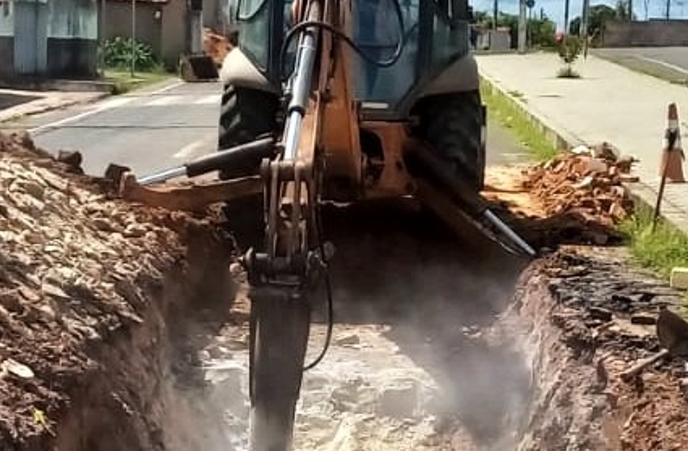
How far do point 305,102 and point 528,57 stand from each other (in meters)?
41.5

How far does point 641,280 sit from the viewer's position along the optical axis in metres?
8.83

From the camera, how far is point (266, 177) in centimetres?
581

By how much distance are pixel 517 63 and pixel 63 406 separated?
3734cm

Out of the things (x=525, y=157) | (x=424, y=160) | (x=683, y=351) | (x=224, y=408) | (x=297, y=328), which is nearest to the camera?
(x=297, y=328)

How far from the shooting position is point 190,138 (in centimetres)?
1967

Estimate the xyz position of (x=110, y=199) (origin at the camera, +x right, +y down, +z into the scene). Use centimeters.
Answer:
(-168, -19, 990)

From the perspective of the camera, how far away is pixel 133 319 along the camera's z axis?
7729 mm

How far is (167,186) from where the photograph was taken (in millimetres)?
10534

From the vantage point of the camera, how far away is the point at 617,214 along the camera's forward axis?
1142 cm

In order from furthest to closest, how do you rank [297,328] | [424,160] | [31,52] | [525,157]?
[31,52] → [525,157] → [424,160] → [297,328]

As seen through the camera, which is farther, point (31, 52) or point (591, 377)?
point (31, 52)

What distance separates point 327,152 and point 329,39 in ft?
4.22

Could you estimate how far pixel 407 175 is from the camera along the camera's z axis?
31.5ft

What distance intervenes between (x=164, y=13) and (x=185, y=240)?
131ft

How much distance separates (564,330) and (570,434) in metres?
1.08

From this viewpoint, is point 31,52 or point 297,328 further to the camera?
point 31,52

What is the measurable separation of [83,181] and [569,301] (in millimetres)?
3781

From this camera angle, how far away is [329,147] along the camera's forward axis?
841cm

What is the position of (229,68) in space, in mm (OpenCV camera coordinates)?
(-863, -1180, 10281)

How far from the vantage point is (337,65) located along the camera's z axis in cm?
759

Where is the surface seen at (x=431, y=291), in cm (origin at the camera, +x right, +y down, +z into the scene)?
(66, 50, 1032)

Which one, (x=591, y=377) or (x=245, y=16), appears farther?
(x=245, y=16)
